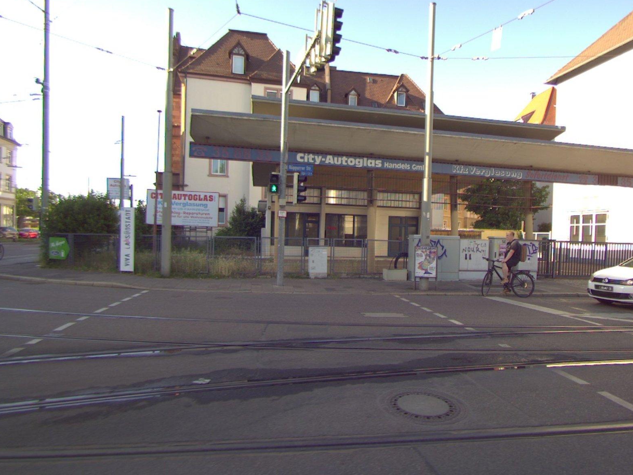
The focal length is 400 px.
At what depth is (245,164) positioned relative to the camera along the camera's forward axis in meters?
32.5

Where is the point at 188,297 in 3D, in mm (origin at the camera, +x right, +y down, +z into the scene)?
(-2643, 1201, 8457)

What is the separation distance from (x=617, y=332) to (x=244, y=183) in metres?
29.0

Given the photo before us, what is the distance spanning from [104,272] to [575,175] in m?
17.5

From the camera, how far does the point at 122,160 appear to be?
24989 millimetres

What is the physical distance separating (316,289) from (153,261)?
20.3 feet

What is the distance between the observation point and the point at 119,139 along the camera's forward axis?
81.4 feet

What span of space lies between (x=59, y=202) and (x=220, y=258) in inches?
262

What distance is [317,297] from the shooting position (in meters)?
8.74

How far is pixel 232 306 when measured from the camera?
24.6 feet

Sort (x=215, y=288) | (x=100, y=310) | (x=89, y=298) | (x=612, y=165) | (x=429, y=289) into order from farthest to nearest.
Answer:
(x=612, y=165) > (x=429, y=289) > (x=215, y=288) > (x=89, y=298) > (x=100, y=310)

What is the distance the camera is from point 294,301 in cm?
832

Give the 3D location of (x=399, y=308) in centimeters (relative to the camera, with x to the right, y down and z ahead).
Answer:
(166, 135, 784)

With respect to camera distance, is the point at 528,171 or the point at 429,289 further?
the point at 528,171

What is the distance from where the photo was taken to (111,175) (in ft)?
85.3

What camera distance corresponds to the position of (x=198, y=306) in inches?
293

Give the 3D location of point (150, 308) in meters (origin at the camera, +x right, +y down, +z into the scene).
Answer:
(-2.91, 1.20, 7.21)

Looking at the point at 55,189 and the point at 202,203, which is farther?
the point at 202,203

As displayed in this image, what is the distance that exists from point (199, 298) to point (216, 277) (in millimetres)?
3534

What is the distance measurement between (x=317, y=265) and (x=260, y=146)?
435 cm

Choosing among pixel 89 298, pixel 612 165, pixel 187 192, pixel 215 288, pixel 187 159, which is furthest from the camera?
pixel 187 159

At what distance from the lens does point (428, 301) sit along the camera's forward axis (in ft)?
28.4

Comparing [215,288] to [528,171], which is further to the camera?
[528,171]
